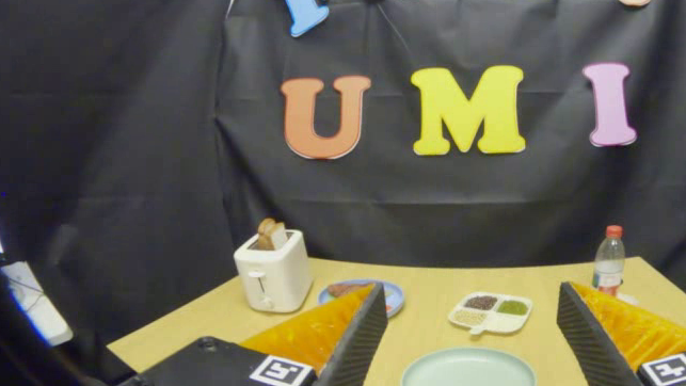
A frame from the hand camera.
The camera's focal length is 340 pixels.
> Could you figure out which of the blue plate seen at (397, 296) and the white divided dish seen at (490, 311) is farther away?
The blue plate.
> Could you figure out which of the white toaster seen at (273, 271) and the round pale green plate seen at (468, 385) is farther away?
The white toaster.
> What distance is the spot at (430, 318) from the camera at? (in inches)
Approximately 27.4 in.
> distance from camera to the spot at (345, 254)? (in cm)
Approximately 118.2 cm.
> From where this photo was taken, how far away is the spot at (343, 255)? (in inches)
Approximately 46.6 in.
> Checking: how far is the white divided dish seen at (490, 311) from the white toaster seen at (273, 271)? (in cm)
Approximately 45.8 cm.
